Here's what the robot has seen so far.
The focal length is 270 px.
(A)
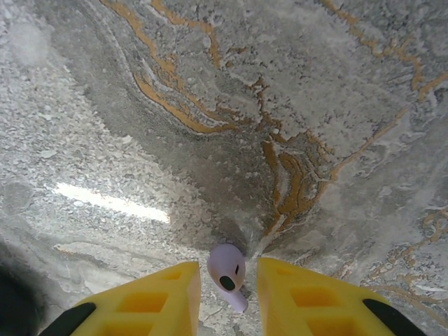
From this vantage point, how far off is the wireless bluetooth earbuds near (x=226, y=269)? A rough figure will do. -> approx. 94 millimetres
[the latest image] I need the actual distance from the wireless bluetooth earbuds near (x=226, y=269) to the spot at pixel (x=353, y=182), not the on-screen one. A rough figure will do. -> approx. 52 millimetres
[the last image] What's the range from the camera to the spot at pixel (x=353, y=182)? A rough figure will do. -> approx. 89 millimetres
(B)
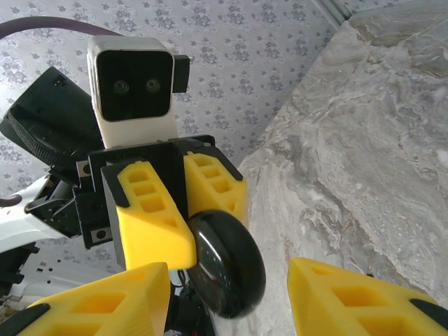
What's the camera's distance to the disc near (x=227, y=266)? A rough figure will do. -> approx. 105 millimetres
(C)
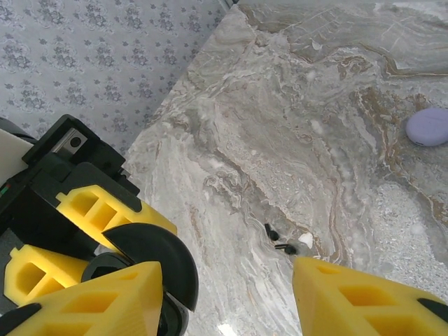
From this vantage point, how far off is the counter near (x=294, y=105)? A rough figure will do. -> approx. 480 millimetres
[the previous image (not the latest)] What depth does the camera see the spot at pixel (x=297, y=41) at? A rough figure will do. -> approx. 737 millimetres
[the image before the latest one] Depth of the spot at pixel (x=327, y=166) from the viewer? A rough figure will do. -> approx. 494 millimetres
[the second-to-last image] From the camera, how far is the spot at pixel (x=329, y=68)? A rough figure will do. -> approx. 643 millimetres
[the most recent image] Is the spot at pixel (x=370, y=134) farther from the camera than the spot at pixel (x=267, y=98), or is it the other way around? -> the spot at pixel (x=267, y=98)
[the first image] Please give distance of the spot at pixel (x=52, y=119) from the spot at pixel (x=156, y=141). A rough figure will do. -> approx. 35 millimetres
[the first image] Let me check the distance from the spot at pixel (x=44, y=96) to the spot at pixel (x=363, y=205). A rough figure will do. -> approx. 111 millimetres
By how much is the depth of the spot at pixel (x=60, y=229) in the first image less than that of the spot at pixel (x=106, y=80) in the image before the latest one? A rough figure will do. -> 38 millimetres
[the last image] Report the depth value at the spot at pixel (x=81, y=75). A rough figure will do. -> approx. 634 millimetres
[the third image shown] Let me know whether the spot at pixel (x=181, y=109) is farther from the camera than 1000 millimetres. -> no
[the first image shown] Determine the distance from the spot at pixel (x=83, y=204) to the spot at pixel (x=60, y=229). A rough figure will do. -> approx. 17 millimetres
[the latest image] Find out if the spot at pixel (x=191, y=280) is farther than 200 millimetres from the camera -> no
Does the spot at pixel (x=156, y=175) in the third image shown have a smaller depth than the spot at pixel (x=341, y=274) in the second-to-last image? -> no
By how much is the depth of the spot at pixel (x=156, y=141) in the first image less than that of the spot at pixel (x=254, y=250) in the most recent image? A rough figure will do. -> 316 millimetres
